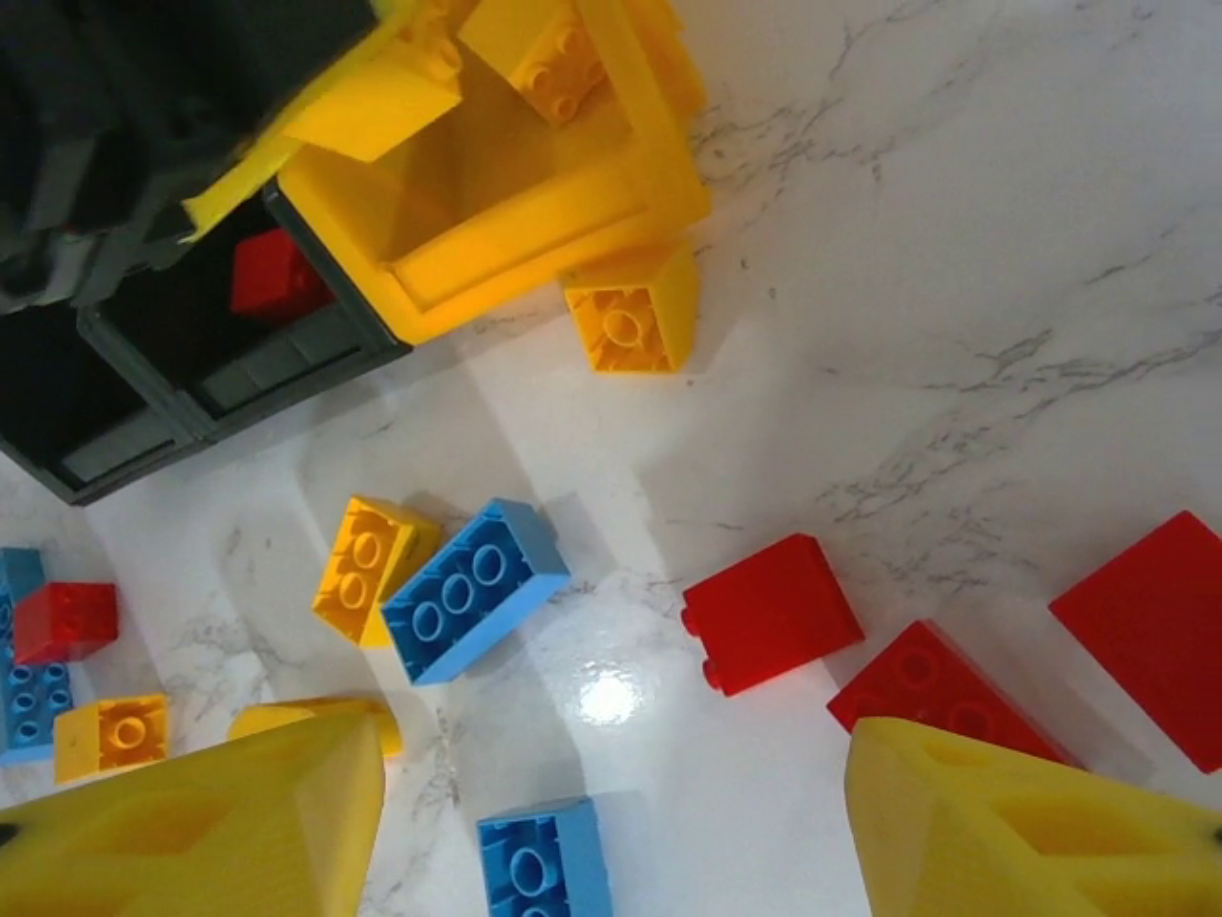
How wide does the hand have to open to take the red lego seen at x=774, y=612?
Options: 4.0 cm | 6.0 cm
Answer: 4.0 cm
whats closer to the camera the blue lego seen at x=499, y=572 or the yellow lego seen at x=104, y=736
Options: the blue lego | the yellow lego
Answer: the blue lego
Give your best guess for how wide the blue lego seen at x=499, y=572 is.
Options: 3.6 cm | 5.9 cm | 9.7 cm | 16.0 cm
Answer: 3.6 cm
